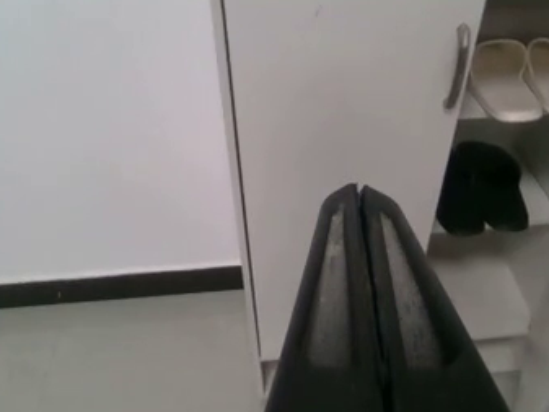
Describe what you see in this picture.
Your dark gripper points toward a white cabinet beside a white wall, with light and black footwear on the open shelves at the right.

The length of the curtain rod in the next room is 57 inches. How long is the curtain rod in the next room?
57 inches

Please tell me whether the cabinet at (351, 74) or the spot at pixel (4, 168) is farther from the camera. Use a full sentence.
Comparing how far the cabinet at (351, 74) and the spot at pixel (4, 168) are from the camera, the farther is the spot at pixel (4, 168).

The spot at pixel (510, 243) is how far from the camera? No need to be exact. Use a full sentence.
The spot at pixel (510, 243) appears at a camera distance of 42 inches.

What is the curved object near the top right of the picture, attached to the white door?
A metal door handle

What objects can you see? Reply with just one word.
Shoes

Between the spot at pixel (427, 178) and the spot at pixel (2, 359), what's closest to the camera? Use a full sentence.
Between the spot at pixel (427, 178) and the spot at pixel (2, 359), the one closer to the camera is the spot at pixel (427, 178).

Give me the depth of the spot at pixel (142, 30). No need to be exact. Use a full sentence.
Seen from the camera, the spot at pixel (142, 30) lies at a depth of 33 inches.

